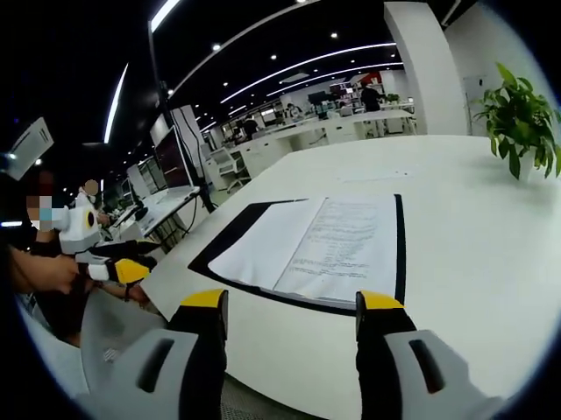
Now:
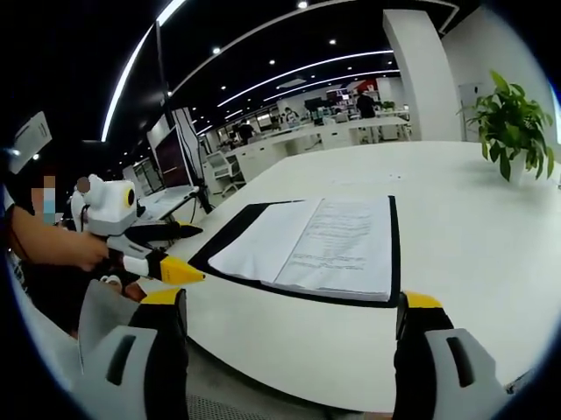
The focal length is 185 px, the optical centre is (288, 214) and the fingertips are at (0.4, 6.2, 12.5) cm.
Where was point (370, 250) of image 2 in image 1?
[374, 255]
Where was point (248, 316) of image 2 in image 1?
[247, 324]
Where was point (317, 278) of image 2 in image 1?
[318, 286]
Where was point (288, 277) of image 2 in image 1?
[288, 285]
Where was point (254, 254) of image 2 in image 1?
[254, 258]
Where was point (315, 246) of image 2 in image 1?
[316, 250]
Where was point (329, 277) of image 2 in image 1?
[330, 285]
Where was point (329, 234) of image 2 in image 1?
[331, 237]
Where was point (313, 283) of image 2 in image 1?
[313, 292]
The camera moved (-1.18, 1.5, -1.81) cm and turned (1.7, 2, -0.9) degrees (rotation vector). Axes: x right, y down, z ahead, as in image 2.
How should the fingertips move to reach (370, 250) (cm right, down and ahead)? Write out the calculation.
In image 1: (374, 255)
Lens distortion: too large to triangulate
Depth by eye ≈ 28.4 cm
Right of the camera ≈ 13.7 cm
Down from the camera ≈ 5.9 cm
Offset = (right, down, depth) - fingertips = (13.7, 5.9, 28.4) - (0.4, 6.2, 12.5) = (13.3, -0.3, 15.9) cm
Between the fingers? no
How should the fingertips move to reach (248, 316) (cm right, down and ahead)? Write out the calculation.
In image 1: (247, 324)
Lens distortion: too large to triangulate
Depth by eye ≈ 25.4 cm
Right of the camera ≈ -6.2 cm
Down from the camera ≈ 15.9 cm
Offset = (right, down, depth) - fingertips = (-6.2, 15.9, 25.4) - (0.4, 6.2, 12.5) = (-6.6, 9.7, 12.9) cm
Between the fingers? no
